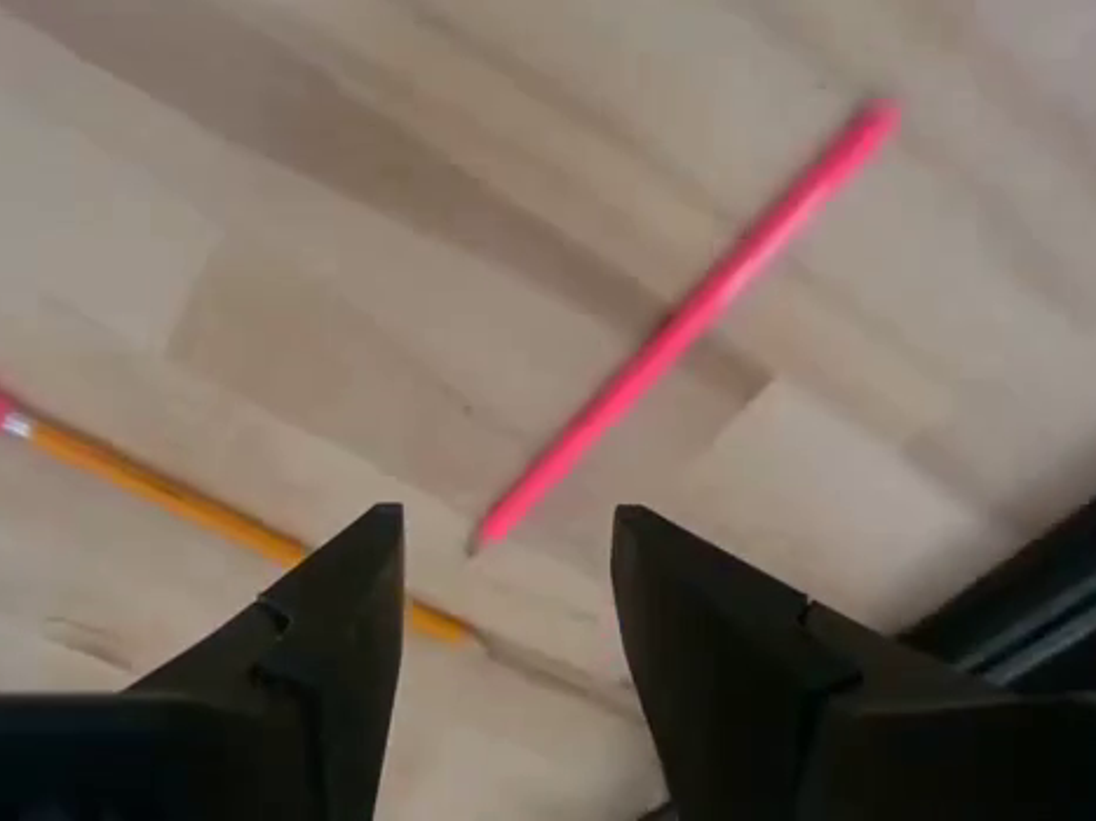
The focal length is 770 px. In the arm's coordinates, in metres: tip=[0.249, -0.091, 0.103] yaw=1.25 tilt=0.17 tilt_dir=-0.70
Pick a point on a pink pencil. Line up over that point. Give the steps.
Pink pencil: at (693, 308)
Going straight down, the gripper lands at: (511, 272)
Gap right in the picture ≈ 0.050 m
Gap up in the picture ≈ -0.010 m
Picture right, in the arm's axes = (cos(yaw), sin(yaw)) = (cos(1.25), sin(1.25)) = (0.315, 0.949)
Picture up, in the arm's axes = (-sin(yaw), cos(yaw)) = (-0.949, 0.315)
Move = gap right × picture right + gap up × picture up = 0.050 × (0.315, 0.949) + (-0.010) × (-0.949, 0.315) = (0.025, 0.044) m
New position = tip + move = (0.249, -0.091) + (0.025, 0.044) = (0.274, -0.047) m
Length of the move = √(0.025² + 0.044²) = 0.051 m
Lined up before moving (within 0.02 m)? 0.051 ≥ 0.02, so no
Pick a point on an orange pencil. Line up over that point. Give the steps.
Orange pencil: at (170, 498)
Going straight down, the gripper lands at: (511, 272)
Gap right in the picture ≈ -0.105 m
Gap up in the picture ≈ -0.075 m
Picture right, in the arm's axes = (cos(yaw), sin(yaw)) = (cos(1.25), sin(1.25)) = (0.315, 0.949)
Picture up, in the arm's axes = (-sin(yaw), cos(yaw)) = (-0.949, 0.315)
Move = gap right × picture right + gap up × picture up = -0.105 × (0.315, 0.949) + (-0.075) × (-0.949, 0.315) = (0.038, -0.123) m
New position = tip + move = (0.249, -0.091) + (0.038, -0.123) = (0.287, -0.214) m
Length of the move = √(0.038² + (-0.123)²) = 0.129 m
Lined up before moving (within 0.02 m)? 0.129 ≥ 0.02, so no
